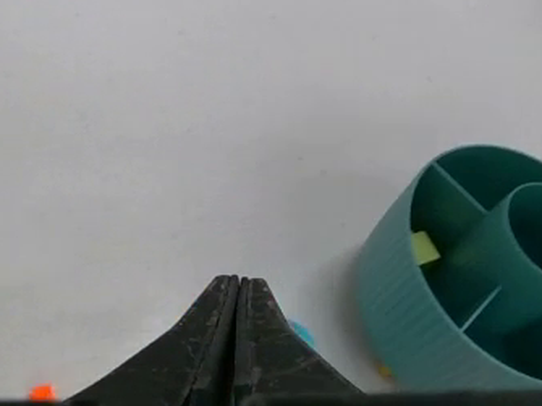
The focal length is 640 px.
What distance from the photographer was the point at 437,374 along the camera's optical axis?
333 mm

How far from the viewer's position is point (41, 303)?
34.7cm

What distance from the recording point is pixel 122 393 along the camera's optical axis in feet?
0.261

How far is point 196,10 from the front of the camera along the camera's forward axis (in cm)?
51.1

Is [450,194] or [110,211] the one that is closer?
[450,194]

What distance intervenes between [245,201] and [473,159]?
0.148m

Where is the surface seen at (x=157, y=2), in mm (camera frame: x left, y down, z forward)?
(90, -159, 503)

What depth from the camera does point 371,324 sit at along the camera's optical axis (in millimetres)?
368

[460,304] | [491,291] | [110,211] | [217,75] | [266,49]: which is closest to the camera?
[491,291]

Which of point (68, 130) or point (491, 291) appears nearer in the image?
point (491, 291)

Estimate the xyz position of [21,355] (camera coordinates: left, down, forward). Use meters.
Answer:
(0.132, 0.080, 0.329)

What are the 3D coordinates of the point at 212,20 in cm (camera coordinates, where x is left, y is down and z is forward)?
(4.7, -14.6, 51.1)

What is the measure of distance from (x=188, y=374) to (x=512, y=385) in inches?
10.58

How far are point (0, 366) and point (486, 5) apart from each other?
556mm

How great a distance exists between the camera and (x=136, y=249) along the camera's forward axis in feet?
1.254

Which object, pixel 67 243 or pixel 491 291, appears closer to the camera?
pixel 491 291

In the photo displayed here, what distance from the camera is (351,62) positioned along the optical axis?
1.754 ft

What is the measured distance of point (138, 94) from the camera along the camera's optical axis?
448 millimetres

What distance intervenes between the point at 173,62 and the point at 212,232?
14.6 centimetres

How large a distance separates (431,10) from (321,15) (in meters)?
0.124

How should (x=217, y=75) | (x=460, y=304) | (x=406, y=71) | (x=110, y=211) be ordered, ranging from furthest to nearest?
1. (x=406, y=71)
2. (x=217, y=75)
3. (x=110, y=211)
4. (x=460, y=304)

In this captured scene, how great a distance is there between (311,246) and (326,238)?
0.043 ft

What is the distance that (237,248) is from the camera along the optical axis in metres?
0.404
